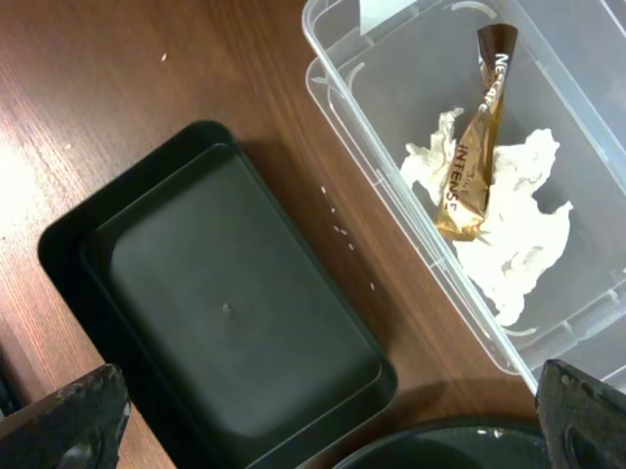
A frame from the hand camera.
the spot at (376, 249) distance from lens - 36.5 cm
the spot at (459, 47) camera distance - 36.1 cm
the spot at (31, 77) z distance from camera - 39.6 cm
depth of the spot at (185, 59) - 38.4 cm
the spot at (330, 125) to the spot at (459, 47) dist - 13.1 cm
depth at the spot at (449, 68) - 36.1 cm
3D dist the spot at (449, 68) to the spot at (551, 315) - 23.0 cm
depth reading for the spot at (330, 125) - 37.1 cm
